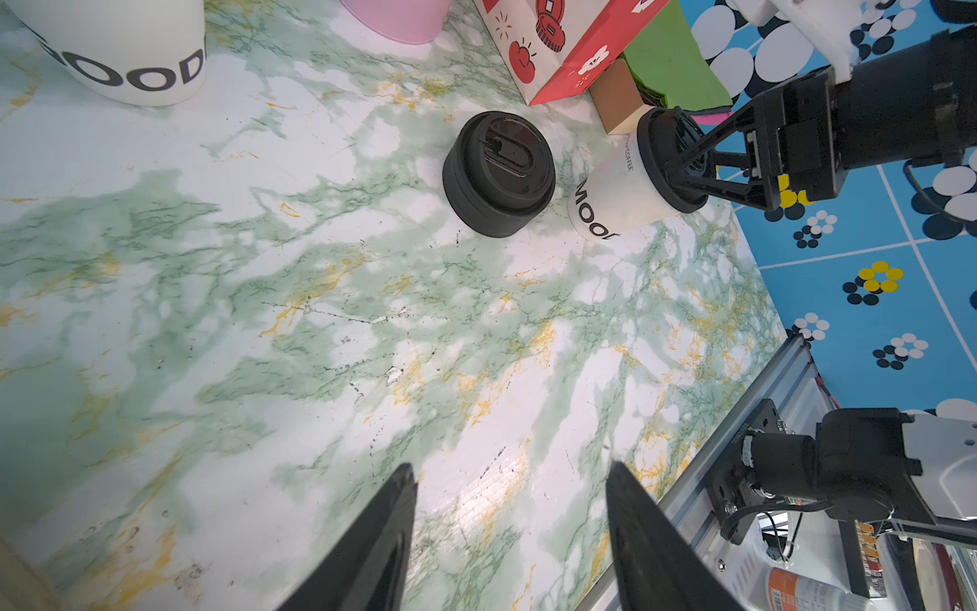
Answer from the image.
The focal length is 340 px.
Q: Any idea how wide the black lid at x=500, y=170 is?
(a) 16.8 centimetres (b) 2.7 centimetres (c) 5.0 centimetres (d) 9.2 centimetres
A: (d) 9.2 centimetres
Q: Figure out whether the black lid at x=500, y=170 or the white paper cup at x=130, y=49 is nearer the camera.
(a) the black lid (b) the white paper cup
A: (b) the white paper cup
